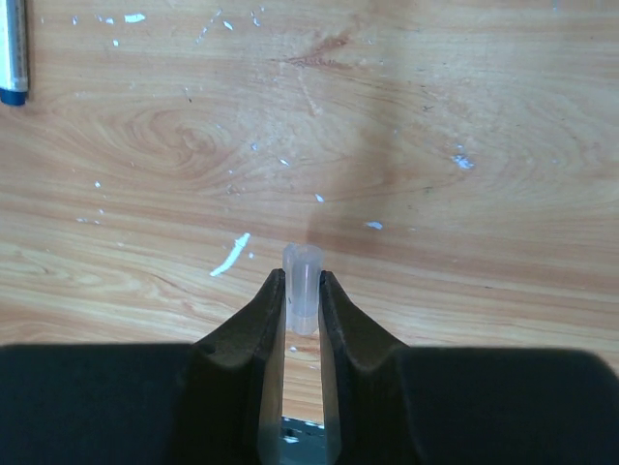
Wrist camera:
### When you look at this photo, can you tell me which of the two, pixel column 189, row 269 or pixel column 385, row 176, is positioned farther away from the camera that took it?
pixel column 189, row 269

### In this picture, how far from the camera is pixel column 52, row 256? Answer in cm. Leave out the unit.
20.9

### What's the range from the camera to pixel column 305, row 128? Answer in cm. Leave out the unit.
14.9

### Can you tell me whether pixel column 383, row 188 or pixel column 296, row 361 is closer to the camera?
pixel column 383, row 188

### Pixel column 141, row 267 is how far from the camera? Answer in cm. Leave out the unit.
19.9

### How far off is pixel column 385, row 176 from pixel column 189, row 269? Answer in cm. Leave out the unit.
10.9

